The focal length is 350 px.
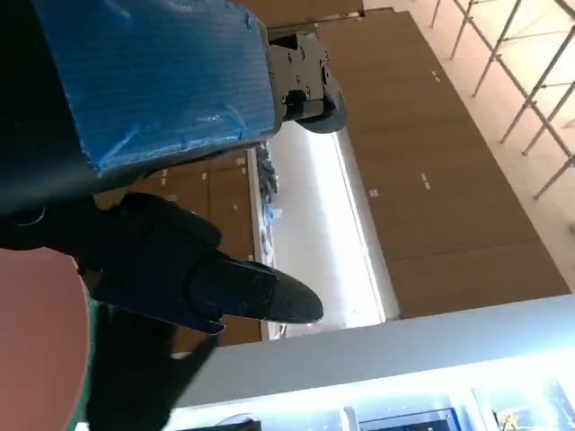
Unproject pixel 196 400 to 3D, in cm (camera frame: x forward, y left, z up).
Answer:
(93.4, 24.0, -48.7)

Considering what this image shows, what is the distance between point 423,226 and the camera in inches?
78.80

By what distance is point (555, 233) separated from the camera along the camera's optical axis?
2.36 m

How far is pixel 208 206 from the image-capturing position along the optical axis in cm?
216.3

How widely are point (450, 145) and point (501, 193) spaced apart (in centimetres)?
44.5

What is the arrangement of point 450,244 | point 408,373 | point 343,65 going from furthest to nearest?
point 343,65 > point 450,244 > point 408,373

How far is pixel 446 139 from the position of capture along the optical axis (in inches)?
90.75

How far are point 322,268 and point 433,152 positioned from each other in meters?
1.04

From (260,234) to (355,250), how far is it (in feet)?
2.02

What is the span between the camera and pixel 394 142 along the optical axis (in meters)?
2.33

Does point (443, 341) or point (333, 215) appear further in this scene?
point (333, 215)

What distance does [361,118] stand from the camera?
247.4 cm

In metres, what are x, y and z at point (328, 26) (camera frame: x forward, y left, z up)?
(3.068, -0.368, 1.677)

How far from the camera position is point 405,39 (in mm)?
2873

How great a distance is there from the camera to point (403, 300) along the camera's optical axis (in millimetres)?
1804

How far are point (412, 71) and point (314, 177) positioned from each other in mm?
1130

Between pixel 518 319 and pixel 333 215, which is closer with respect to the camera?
pixel 518 319

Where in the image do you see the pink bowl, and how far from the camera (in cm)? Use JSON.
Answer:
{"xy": [36, 341], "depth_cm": 31.6}
